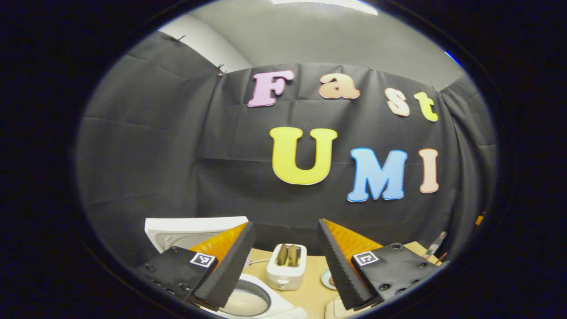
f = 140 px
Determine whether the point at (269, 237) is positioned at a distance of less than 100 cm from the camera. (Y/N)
Y
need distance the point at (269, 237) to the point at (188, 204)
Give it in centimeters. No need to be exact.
56 cm
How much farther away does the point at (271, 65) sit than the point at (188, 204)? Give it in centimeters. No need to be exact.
19 cm
